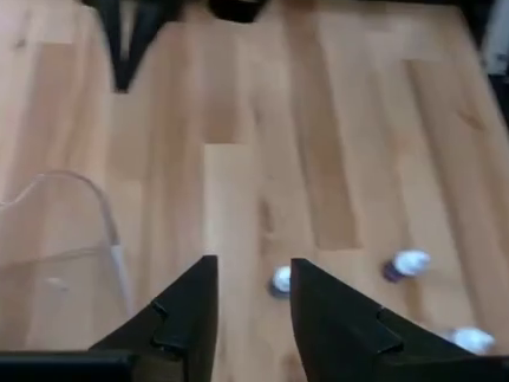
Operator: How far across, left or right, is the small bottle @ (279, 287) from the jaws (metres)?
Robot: right 0.028 metres
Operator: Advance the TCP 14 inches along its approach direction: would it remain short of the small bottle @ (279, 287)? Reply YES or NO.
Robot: NO
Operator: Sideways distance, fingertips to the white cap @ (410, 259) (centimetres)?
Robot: right 12.8 centimetres
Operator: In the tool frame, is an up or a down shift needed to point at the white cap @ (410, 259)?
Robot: down
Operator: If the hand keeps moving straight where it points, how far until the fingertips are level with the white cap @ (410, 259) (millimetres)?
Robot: about 161 millimetres
